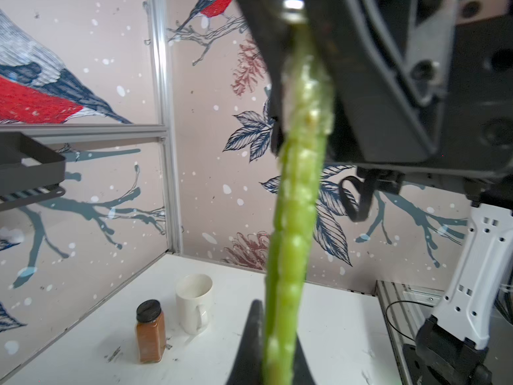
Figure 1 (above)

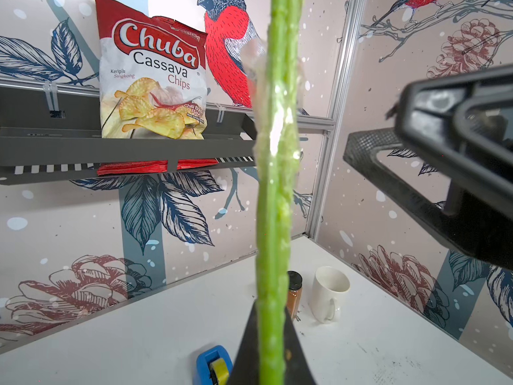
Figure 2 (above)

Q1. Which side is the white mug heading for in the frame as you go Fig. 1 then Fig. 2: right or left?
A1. right

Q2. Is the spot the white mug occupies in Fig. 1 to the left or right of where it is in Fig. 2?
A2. left

